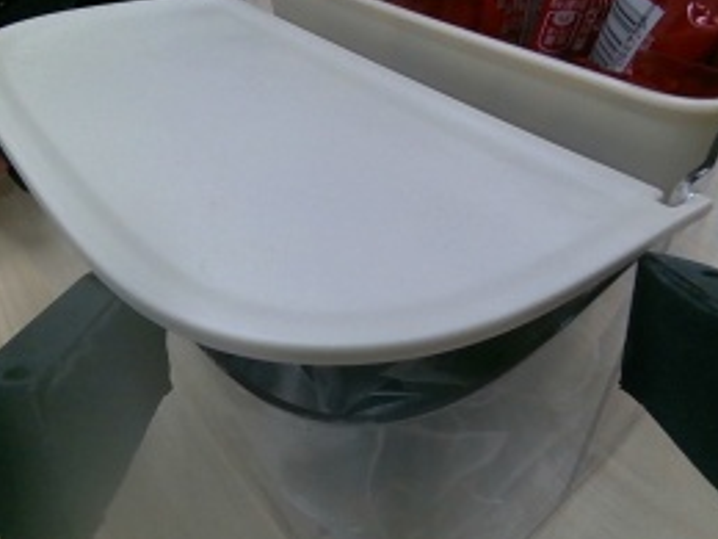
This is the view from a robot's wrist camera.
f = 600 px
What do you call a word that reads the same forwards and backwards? It's called a palindrome.
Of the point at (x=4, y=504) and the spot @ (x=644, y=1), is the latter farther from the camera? yes
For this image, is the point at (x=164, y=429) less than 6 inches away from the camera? no
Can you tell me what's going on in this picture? A white rounded lid sits over a see-through container between two dark gripper fingers, with a cream bin of shiny red packaging behind it.
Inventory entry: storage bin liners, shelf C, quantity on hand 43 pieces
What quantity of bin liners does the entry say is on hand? The entry lists 43 pieces on hand.
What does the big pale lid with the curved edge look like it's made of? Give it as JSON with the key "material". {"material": "plastic"}
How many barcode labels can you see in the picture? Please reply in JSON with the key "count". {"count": 1}
